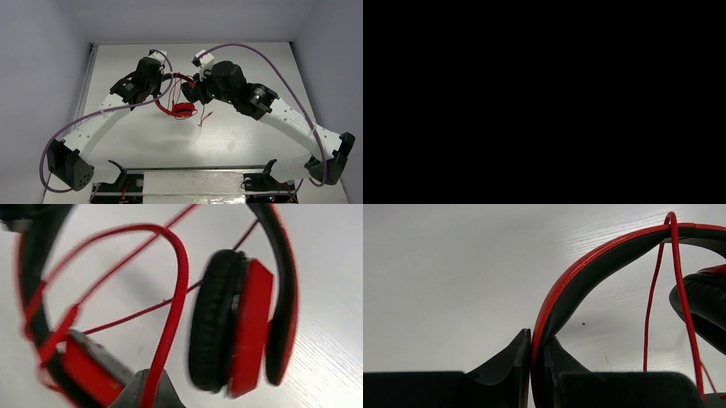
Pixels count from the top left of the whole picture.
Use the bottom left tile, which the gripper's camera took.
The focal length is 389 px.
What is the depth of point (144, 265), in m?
0.467
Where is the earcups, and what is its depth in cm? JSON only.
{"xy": [247, 324], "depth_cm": 21.3}
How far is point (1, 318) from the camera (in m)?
0.475
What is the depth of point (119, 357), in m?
0.447
